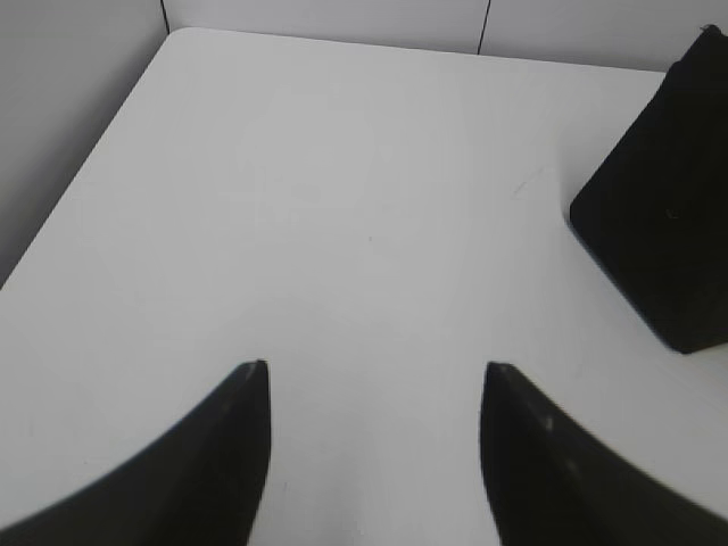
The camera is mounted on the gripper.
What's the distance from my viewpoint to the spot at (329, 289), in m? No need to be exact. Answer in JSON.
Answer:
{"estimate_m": 0.43}
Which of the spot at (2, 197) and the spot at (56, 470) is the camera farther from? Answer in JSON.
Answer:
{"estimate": "spot at (2, 197)"}
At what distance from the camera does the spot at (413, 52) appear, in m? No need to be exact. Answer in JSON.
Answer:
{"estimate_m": 0.67}
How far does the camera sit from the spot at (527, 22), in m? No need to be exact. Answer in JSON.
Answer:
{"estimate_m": 0.66}
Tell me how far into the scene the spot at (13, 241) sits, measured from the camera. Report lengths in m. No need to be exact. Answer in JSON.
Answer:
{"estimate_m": 0.47}
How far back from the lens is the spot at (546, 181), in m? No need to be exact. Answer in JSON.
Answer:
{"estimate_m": 0.53}
